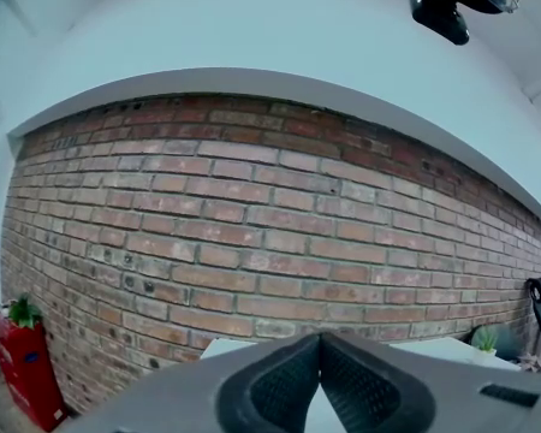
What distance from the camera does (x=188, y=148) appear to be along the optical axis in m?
0.53

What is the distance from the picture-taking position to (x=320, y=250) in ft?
1.47

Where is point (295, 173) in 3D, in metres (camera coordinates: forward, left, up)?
(0.495, -0.064, 0.117)

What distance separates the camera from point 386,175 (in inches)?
19.02

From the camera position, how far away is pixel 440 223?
0.44 meters

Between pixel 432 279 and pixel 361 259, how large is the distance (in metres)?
0.28

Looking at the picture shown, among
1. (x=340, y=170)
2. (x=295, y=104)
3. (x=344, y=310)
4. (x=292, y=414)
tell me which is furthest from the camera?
(x=295, y=104)

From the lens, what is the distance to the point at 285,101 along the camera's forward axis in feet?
1.77

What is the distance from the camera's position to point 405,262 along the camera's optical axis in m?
0.42

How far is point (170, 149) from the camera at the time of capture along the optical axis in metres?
0.54

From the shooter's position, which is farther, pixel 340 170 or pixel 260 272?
pixel 340 170

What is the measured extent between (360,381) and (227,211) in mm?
463

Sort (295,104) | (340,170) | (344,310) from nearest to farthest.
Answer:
(344,310)
(340,170)
(295,104)

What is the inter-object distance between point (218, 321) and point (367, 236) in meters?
0.46

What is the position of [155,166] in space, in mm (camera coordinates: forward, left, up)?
(528, 343, 153)

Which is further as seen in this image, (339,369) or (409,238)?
(409,238)

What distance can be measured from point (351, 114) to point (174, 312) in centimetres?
73.6

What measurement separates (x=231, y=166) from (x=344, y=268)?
41.2 cm

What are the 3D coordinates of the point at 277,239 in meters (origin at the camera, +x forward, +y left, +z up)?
(0.461, -0.016, -0.059)

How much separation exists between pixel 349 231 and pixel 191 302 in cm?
45.8

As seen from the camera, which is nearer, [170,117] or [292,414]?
[292,414]

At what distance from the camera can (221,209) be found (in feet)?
1.59

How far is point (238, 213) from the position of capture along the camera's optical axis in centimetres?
48.1
